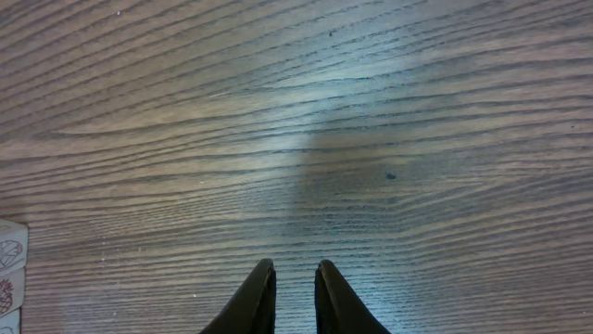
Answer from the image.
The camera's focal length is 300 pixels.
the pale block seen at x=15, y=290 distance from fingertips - 8.7 inches
